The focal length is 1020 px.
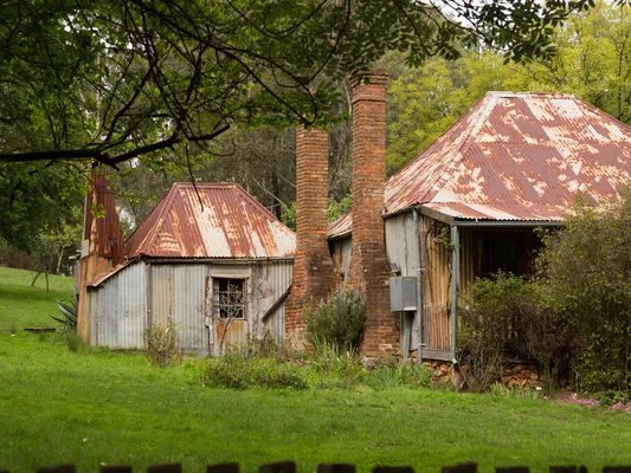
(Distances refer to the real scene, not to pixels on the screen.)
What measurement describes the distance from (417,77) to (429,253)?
21980 mm

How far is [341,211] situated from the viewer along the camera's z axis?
38.2 meters

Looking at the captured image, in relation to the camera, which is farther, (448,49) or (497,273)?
(497,273)

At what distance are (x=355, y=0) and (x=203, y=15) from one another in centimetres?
141

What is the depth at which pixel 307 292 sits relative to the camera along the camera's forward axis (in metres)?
23.8

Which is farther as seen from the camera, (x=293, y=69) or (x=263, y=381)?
(x=263, y=381)

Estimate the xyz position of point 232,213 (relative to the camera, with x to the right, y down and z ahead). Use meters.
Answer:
(-2.17, -0.60, 26.82)

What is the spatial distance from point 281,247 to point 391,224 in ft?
17.8

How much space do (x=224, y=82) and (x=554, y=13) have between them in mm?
3799

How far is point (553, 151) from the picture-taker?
2080cm

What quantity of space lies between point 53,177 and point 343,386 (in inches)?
751

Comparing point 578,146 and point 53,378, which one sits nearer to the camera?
point 53,378

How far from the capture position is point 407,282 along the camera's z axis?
64.9 feet

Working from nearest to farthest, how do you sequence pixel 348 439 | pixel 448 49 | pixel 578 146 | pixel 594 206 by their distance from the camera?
pixel 448 49, pixel 348 439, pixel 594 206, pixel 578 146

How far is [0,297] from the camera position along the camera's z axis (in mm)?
40098

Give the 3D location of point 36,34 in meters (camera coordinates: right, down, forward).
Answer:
(-2.68, -1.93, 9.81)

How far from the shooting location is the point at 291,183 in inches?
1820

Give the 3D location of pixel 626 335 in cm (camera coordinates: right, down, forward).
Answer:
(477, 151, 1565)

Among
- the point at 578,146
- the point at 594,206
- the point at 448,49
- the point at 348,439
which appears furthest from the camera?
the point at 578,146

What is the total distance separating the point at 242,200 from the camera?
27303 millimetres

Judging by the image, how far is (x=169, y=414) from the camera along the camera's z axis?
42.5 ft

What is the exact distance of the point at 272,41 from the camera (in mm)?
9759

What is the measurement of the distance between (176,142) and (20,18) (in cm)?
180
